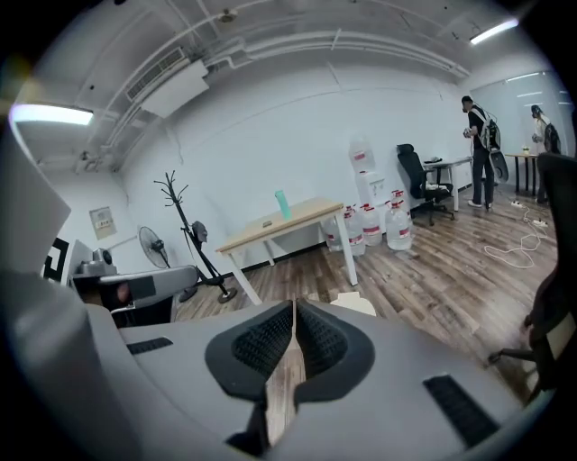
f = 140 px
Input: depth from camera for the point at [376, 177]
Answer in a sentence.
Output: The scene depth at the point at [376, 177] is 1.64 m.
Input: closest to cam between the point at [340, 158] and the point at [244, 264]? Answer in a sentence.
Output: The point at [340, 158] and the point at [244, 264] differ in depth, and the closer of them is the point at [340, 158].
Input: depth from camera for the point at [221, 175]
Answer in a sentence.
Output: The depth of the point at [221, 175] is 1.98 m.
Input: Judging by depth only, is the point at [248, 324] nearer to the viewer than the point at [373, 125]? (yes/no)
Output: yes
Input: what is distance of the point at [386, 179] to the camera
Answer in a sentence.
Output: From where the picture was taken, the point at [386, 179] is about 1.91 m away.
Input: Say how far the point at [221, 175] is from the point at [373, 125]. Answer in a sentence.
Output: The straight-line distance between the point at [221, 175] and the point at [373, 125] is 2.61 m.
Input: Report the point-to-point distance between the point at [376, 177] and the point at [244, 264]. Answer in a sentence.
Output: Measured in 3D, the distance from the point at [376, 177] to the point at [244, 264] is 2.55 m.
